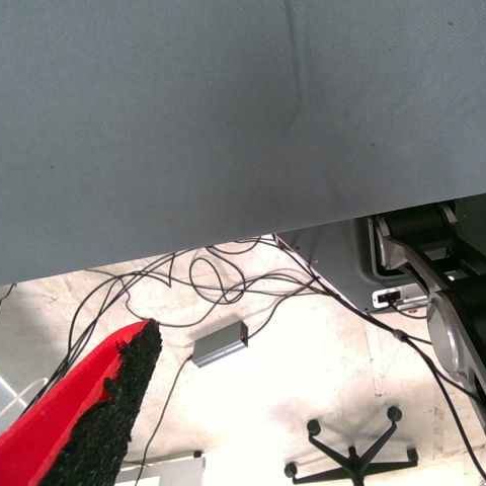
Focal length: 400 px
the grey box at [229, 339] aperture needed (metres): 0.09
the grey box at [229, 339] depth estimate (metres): 1.41
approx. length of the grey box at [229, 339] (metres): 0.22
